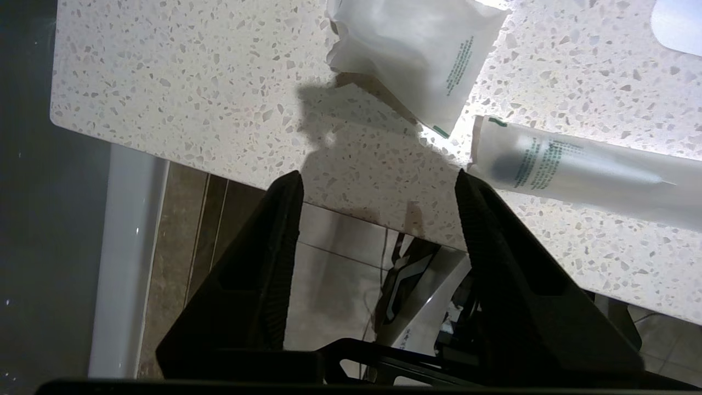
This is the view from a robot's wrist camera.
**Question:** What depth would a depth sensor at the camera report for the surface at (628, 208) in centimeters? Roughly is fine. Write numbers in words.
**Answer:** eighteen centimetres

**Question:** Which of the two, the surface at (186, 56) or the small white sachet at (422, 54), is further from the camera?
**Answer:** the surface at (186, 56)

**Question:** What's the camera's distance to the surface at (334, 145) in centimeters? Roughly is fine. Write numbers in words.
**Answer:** twenty-one centimetres

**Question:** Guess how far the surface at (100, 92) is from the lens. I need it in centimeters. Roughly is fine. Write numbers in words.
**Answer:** twenty-two centimetres

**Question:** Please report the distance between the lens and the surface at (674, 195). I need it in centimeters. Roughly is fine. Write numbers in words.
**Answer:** seventeen centimetres

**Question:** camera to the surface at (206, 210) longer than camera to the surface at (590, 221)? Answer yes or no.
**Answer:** yes

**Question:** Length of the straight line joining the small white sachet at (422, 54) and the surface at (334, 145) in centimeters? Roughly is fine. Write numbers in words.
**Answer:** seven centimetres

